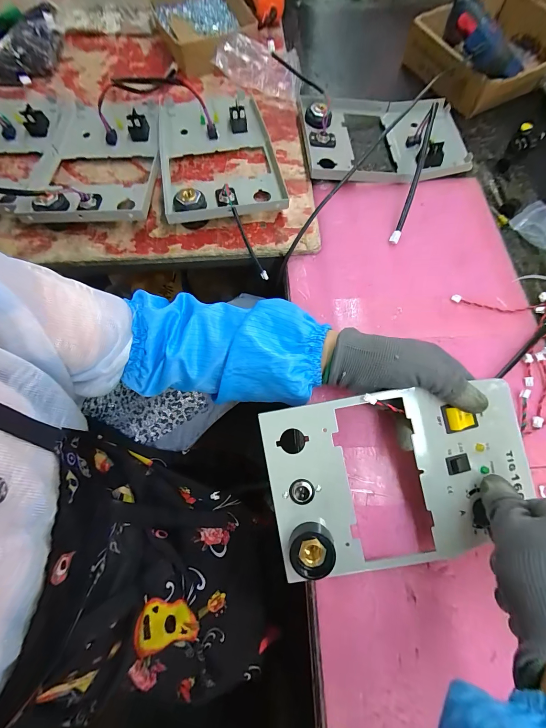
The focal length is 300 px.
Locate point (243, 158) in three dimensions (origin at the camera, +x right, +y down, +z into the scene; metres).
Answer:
(-0.042, -0.293, 0.429)

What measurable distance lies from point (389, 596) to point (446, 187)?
1.654 feet

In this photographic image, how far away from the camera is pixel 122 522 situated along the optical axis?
1.189 feet

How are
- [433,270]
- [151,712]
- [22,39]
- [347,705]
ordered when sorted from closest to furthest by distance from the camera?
1. [347,705]
2. [433,270]
3. [22,39]
4. [151,712]

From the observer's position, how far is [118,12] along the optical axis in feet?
1.767

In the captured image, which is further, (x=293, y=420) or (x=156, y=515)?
(x=156, y=515)

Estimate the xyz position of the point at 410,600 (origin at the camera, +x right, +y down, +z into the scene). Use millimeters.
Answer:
(118, 202, 259)

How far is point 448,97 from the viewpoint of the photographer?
464 mm

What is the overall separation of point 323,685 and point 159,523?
247 mm

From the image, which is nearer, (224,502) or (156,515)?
(156,515)

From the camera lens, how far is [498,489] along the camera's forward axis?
0.240 meters

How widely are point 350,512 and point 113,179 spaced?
0.505 m

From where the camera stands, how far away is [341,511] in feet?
0.866

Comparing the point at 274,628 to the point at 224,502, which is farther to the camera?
the point at 224,502

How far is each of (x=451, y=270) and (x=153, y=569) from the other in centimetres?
52.4

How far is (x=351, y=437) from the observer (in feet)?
1.007

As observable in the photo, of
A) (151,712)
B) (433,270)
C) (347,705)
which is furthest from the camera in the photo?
(151,712)

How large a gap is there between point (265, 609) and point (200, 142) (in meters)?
0.661

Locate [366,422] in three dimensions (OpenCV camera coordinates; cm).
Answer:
(9.6, 6.0, 30.9)

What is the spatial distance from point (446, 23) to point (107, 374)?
812mm

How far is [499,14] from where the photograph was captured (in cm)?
54.8

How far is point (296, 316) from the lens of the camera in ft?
0.943

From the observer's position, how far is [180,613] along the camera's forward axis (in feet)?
1.271
